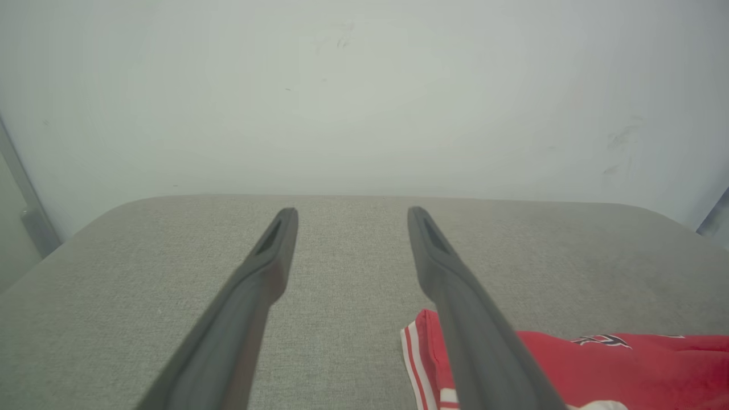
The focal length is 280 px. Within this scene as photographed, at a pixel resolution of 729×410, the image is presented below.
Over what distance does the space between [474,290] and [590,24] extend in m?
0.794

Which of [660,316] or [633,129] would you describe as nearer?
[660,316]

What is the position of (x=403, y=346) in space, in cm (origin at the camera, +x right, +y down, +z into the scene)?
(3.7, 13.8, 25.2)

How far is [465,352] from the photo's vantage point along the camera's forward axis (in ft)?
0.197

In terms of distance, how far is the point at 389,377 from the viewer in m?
0.232

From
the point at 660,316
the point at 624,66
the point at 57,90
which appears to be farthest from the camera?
the point at 624,66

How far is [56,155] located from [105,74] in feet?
0.811

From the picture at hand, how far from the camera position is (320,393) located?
0.217 m

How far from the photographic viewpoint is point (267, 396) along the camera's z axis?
0.212 m

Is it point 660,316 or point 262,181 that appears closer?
point 660,316

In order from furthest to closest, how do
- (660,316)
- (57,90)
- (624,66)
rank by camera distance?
1. (624,66)
2. (57,90)
3. (660,316)

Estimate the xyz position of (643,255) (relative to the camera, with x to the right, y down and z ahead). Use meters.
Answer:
(0.429, 0.093, 0.408)

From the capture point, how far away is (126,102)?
1.852 feet

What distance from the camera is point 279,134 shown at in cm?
62.6

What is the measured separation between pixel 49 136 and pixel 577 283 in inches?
40.07

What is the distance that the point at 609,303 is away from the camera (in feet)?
1.035

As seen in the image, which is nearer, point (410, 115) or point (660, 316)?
point (660, 316)

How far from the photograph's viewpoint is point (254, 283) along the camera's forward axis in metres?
0.071

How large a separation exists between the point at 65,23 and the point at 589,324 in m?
0.938

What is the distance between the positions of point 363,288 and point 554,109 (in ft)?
2.155

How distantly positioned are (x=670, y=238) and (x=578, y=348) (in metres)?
0.398

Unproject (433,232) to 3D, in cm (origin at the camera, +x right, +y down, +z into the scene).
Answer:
(2.3, 1.2, 9.0)

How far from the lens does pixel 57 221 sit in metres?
0.678
